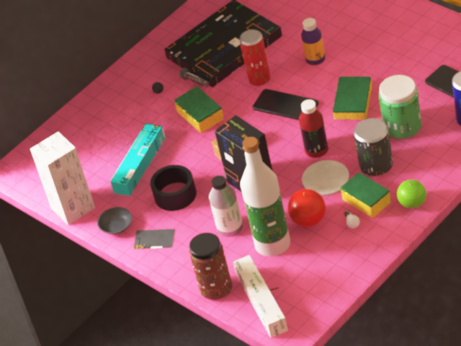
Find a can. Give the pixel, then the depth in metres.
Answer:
(255,58), 3.848 metres

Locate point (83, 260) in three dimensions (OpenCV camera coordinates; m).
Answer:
(-0.372, 0.221, 4.271)

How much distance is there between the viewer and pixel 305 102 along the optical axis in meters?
3.65

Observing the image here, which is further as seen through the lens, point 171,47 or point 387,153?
point 171,47

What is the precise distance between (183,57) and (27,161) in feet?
1.46

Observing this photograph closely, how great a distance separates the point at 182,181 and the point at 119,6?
511 millimetres

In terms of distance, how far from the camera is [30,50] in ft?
12.53

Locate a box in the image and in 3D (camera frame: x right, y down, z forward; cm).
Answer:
(220,42), at (-2.5, -30.9, 399.9)

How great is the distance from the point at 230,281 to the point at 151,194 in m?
0.35

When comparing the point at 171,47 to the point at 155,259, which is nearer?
the point at 155,259

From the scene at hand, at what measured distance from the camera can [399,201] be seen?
140.14 inches

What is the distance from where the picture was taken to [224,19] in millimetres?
4056

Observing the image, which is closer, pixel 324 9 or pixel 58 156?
pixel 58 156

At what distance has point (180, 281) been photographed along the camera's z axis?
3.53 m

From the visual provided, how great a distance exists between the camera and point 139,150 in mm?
3775

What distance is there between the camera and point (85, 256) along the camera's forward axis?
4270mm

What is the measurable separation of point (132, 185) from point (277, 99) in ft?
1.31

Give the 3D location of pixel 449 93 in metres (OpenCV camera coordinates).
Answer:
(0.490, -0.178, 3.780)

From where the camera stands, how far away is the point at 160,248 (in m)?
3.61
